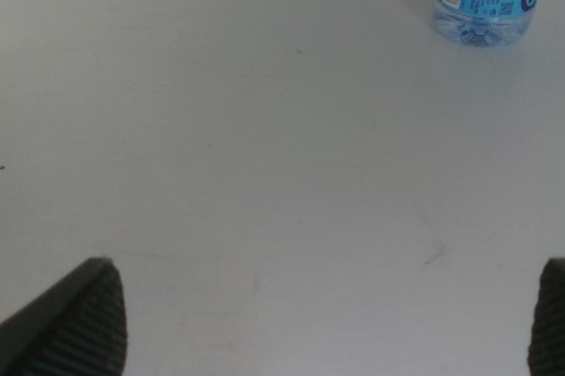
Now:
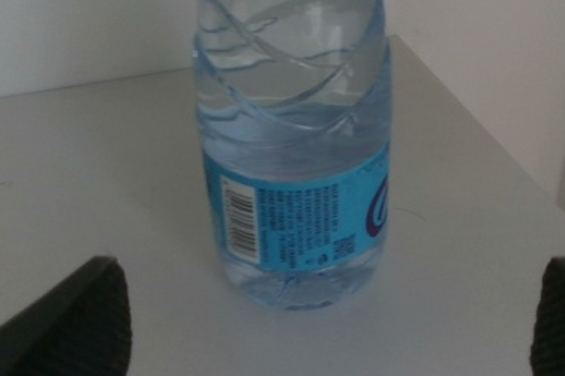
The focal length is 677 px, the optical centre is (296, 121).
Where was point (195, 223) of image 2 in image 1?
[420, 2]
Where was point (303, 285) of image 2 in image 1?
[478, 28]
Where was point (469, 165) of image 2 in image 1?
out of view
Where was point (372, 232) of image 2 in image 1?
[524, 8]
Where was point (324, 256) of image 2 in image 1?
[494, 11]
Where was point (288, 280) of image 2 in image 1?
[470, 23]
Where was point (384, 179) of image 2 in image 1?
out of view
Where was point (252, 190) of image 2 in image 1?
out of view
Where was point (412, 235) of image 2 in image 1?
[550, 31]
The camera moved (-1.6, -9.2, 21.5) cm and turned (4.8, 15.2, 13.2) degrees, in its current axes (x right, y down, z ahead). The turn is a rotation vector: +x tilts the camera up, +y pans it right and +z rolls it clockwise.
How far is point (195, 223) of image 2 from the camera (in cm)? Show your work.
Same point in image 1: (420, 2)
Lens distortion: small
With the camera's turn undone = (420, 2) rotated by (-4.8, -15.2, -13.2) degrees = (217, 56)
Parallax in y = 56 - 223 = -167 px
Pixels from centre = 56 - 121 = -65 px
Depth = (focal length * move down - pixels from centre * move ahead) / parallax = (677 * (-9.2) - (-65) * 21.5) / (-167) = (-6228.4 - (-1397.5)) / (-167) = -4830.9 / (-167) = 28.9 cm
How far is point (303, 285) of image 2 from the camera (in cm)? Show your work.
Same point in image 1: (478, 28)
Lens distortion: small
With the camera's turn undone = (478, 28) rotated by (-4.8, -15.2, -13.2) degrees = (276, 70)
Parallax in y = 70 - 285 = -215 px
Pixels from centre = 70 - 121 = -51 px
Depth = (focal length * move down - pixels from centre * move ahead) / parallax = (677 * (-9.2) - (-51) * 21.5) / (-215) = (-6228.4 - (-1096.5)) / (-215) = -5131.9 / (-215) = 23.9 cm
